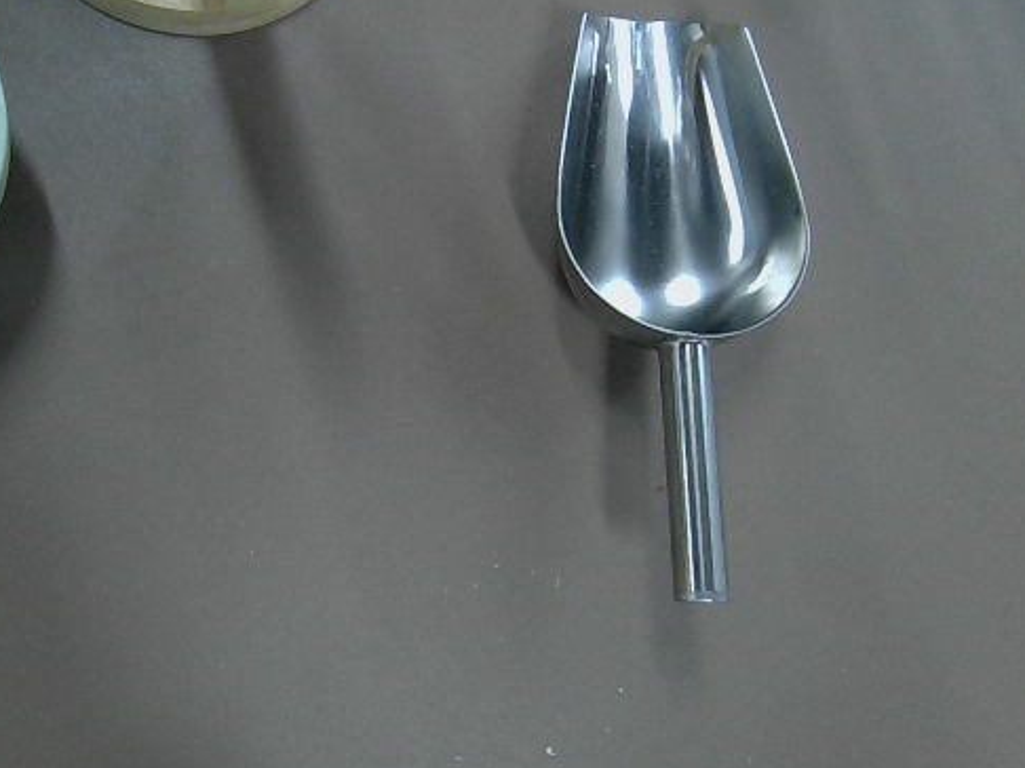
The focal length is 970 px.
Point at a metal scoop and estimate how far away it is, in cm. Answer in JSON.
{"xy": [682, 214], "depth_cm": 37.8}
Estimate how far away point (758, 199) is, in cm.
37.2
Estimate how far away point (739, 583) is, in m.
0.396
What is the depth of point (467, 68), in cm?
39.8
